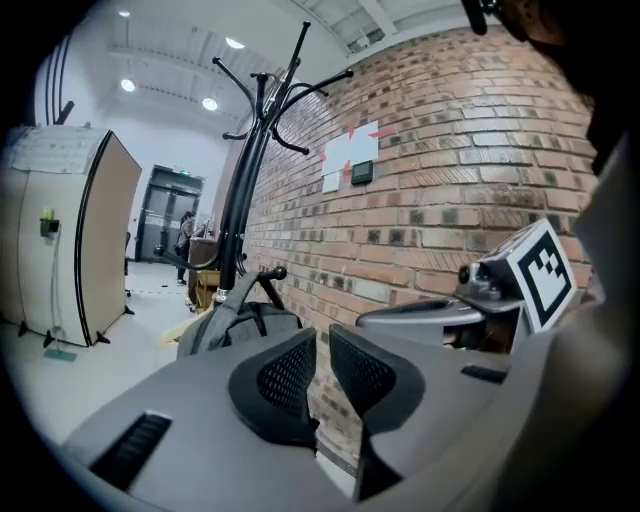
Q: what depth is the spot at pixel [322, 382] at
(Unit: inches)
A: 21.0
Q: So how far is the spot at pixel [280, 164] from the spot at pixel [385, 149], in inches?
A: 32.9
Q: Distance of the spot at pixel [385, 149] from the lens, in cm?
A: 46.0
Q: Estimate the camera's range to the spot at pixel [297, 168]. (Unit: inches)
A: 33.1
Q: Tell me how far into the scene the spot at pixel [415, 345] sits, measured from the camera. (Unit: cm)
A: 7.0
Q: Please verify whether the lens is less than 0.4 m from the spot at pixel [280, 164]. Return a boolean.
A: false
